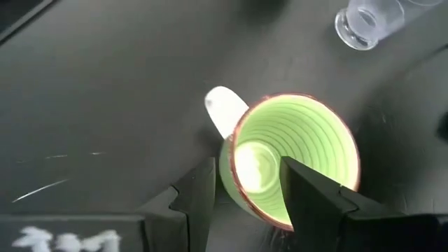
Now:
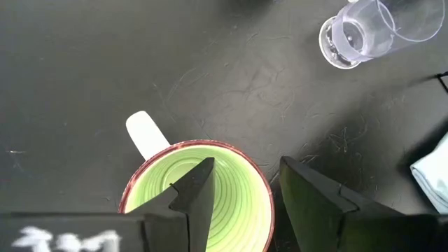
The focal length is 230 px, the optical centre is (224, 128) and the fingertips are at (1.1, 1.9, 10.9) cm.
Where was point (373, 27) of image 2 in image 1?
[383, 8]
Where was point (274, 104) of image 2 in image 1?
[310, 87]
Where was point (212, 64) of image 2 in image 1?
[249, 59]
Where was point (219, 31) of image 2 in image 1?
[244, 31]
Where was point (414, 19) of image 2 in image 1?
out of view
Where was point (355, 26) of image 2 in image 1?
[364, 12]
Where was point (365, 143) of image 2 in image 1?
[401, 112]
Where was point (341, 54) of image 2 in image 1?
[360, 35]
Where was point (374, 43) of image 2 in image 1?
[387, 22]
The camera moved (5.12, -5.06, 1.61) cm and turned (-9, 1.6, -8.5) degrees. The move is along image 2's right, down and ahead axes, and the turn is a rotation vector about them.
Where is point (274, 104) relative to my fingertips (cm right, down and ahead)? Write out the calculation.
Match in image 1: (310, 87)
Lens distortion: small
Corrected for the turn = (310, 87) rotated by (9, -1.6, 8.5) degrees = (314, 62)
Parallax in y = 62 - 104 = -42 px
Pixels from centre = 62 - 128 = -66 px
Depth = (focal length * move down - pixels from centre * move ahead) / parallax = (230 * (-5.06) - (-66) * 1.61) / (-42) = (-1163.8 - (-106.26)) / (-42) = -1057.54 / (-42) = 25.2 cm
Right of the camera = (x - centre x) * depth / focal length = (274 - 224) * 25.2 / 230 = 5.5 cm
Down from the camera = (y - centre y) * depth / focal length = (104 - 128) * 25.2 / 230 = -2.6 cm
From the fingertips = (right, down, depth) - fingertips = (5.5, -2.6, 25.2) - (1.1, 1.9, 10.9) = (4.4, -4.5, 14.3) cm
Would closing now pinch that exact spot? no
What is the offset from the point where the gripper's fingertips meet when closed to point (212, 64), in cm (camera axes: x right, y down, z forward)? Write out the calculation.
Match in image 1: (249, 59)
Lens distortion: small
Corrected for the turn = (249, 59) rotated by (9, -1.6, 8.5) degrees = (257, 22)
Parallax in x = 257 - 212 = 45 px
Pixels from centre = 257 - 224 = 33 px
Depth = (focal length * move right - pixels from centre * move ahead) / parallax = (230 * 5.12 - 33 * 1.61) / 45 = (1177.6 - 53.13) / 45 = 1124.47 / 45 = 25.0 cm
Right of the camera = (x - centre x) * depth / focal length = (212 - 224) * 25.0 / 230 = -1.3 cm
Down from the camera = (y - centre y) * depth / focal length = (64 - 128) * 25.0 / 230 = -7.0 cm
From the fingertips = (right, down, depth) - fingertips = (-1.3, -7.0, 25.0) - (1.1, 1.9, 10.9) = (-2.4, -8.9, 14.1) cm
Would closing now pinch that exact spot? no
